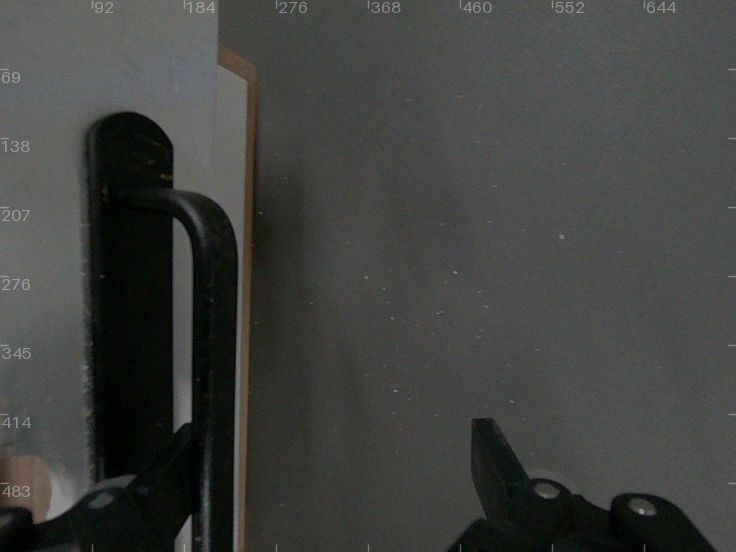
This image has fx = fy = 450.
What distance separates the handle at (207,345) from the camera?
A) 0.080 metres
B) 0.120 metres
B

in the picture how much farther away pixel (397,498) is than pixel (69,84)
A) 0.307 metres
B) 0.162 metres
B

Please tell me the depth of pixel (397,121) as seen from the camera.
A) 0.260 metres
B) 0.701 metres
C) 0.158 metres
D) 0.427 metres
A

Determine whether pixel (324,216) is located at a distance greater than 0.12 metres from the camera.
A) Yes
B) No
A

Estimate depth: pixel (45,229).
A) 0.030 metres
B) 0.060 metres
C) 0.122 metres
C

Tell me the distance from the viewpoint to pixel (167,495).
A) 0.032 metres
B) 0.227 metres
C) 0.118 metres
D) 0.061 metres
C

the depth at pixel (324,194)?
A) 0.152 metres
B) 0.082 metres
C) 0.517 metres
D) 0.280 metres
D

